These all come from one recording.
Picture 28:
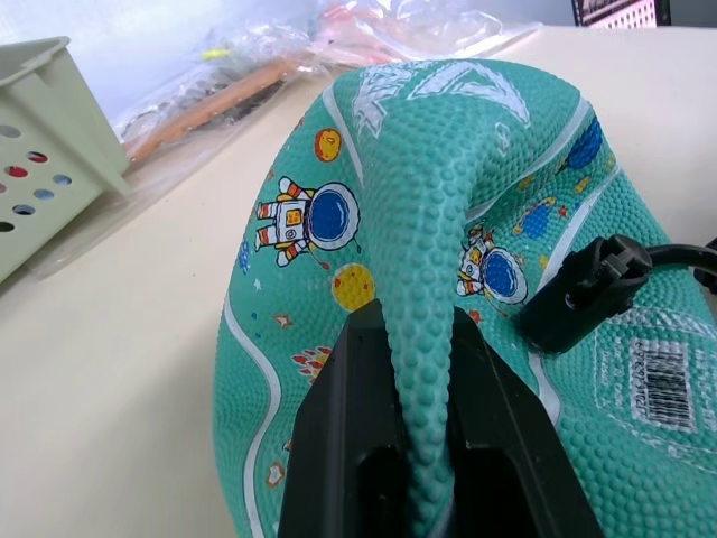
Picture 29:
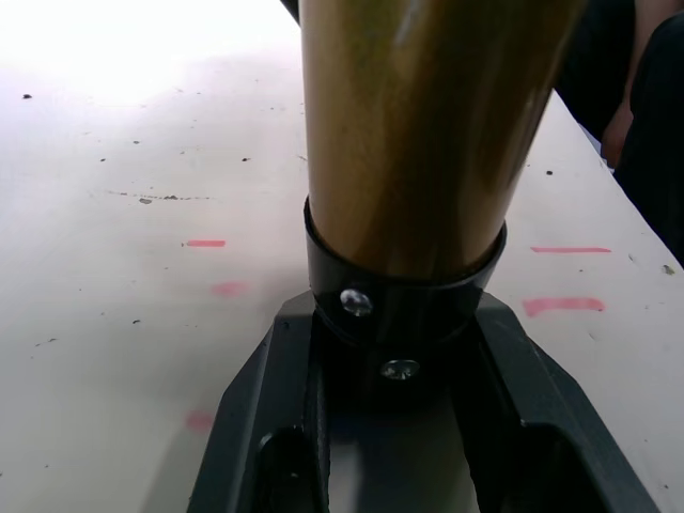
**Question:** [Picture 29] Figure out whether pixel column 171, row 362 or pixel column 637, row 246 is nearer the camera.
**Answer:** pixel column 171, row 362

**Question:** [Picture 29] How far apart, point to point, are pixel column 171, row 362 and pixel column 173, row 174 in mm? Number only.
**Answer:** 72

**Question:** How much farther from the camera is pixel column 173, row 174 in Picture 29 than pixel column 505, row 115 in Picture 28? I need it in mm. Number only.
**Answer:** 57

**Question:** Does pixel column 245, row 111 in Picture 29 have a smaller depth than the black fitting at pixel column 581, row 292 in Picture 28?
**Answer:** Nope

